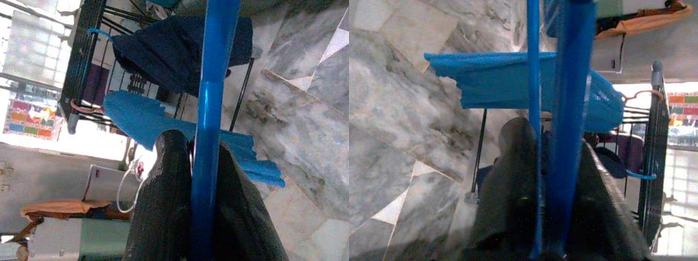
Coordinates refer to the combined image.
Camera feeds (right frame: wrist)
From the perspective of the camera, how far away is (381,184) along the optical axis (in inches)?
29.51

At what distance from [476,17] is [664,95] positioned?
0.85m

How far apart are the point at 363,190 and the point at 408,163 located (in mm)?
160

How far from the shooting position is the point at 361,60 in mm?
664

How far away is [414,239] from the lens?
2.880 ft

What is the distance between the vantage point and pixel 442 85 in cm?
90.5

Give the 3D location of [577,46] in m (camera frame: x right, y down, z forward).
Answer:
(0.013, -0.020, 0.054)

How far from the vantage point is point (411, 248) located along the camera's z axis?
2.857 ft

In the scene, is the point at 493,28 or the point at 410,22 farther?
the point at 493,28

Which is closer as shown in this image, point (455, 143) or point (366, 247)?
point (366, 247)

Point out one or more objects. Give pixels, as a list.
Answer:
- thin blue bar (570, 97)

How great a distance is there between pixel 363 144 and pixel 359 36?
1.089 feet

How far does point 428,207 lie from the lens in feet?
3.02

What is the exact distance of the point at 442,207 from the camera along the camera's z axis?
0.98 m

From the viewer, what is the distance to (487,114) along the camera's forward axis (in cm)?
117.2

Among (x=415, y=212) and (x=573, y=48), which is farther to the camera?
(x=415, y=212)

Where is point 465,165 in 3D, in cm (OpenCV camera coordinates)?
(-28.7, 18.5, 108.0)

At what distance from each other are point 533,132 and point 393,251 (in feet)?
3.26
